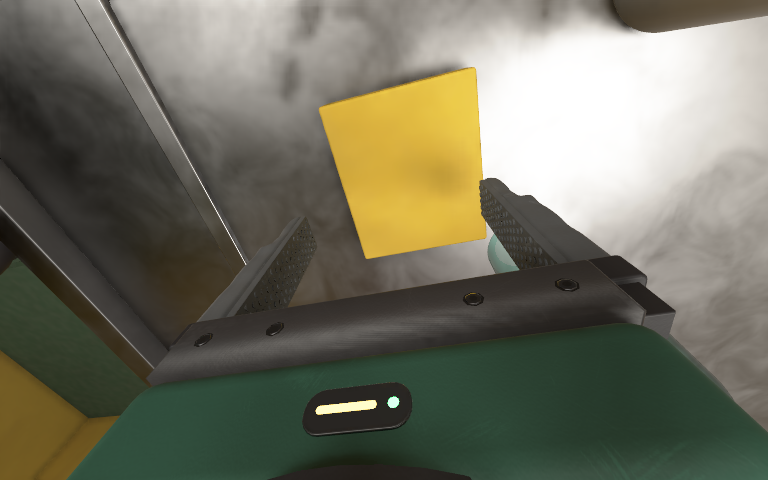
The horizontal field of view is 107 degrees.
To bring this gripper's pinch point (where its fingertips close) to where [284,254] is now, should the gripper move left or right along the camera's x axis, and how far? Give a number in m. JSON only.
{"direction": "left", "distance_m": 0.057}

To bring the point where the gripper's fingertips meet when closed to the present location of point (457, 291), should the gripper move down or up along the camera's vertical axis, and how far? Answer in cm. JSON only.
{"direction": "down", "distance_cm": 2.8}

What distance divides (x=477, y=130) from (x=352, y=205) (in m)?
0.100

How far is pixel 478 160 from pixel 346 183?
0.307 feet

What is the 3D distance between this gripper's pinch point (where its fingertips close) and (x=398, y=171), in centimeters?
3.7

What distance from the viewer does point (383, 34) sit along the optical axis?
0.182 metres

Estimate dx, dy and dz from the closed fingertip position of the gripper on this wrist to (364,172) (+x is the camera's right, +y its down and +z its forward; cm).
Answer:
(-2.0, -3.2, 1.8)

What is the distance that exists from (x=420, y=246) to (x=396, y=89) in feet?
0.376

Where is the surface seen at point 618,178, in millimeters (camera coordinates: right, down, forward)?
(182, -48, 222)

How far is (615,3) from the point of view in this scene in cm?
16.6

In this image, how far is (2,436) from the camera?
66.79 inches

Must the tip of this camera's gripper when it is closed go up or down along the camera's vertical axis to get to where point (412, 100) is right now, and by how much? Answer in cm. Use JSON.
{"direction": "up", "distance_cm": 7.1}

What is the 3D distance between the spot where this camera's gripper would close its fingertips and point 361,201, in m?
0.039

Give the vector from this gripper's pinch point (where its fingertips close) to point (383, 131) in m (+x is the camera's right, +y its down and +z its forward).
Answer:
(-0.006, -0.056, 0.003)

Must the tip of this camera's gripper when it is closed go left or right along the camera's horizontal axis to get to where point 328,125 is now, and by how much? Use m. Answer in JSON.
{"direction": "left", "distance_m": 0.042}

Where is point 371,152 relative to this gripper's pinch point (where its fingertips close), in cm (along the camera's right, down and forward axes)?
(-1.4, -4.4, 1.1)

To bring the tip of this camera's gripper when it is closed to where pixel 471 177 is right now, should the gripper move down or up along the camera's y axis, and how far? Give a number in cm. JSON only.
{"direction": "up", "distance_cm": 2.8}

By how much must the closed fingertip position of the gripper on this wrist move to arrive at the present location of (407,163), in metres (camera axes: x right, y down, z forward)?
(0.010, -0.037, 0.013)

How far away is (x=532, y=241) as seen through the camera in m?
0.106

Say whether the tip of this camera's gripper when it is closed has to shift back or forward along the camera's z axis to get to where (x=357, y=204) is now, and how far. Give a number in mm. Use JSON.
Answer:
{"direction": "forward", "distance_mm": 30}
